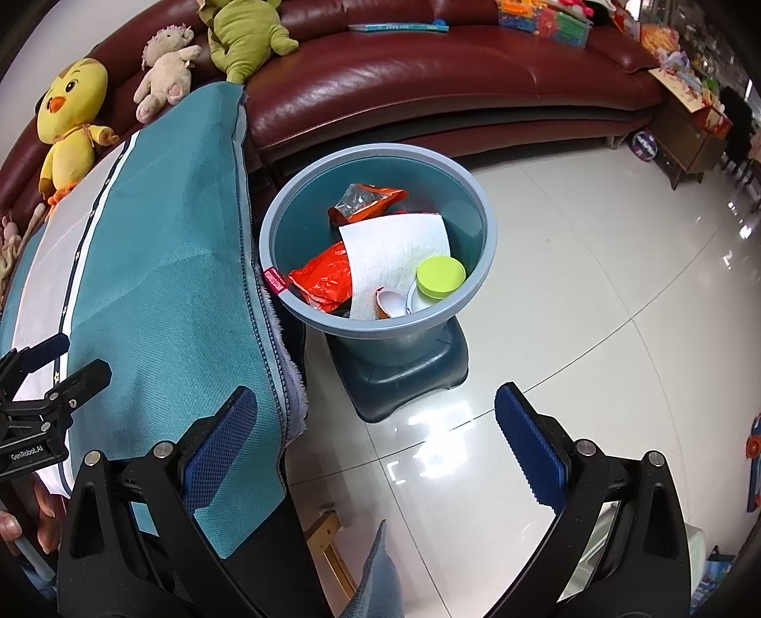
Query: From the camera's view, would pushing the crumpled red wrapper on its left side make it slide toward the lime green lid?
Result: yes
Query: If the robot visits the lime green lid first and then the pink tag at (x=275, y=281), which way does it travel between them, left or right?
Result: left
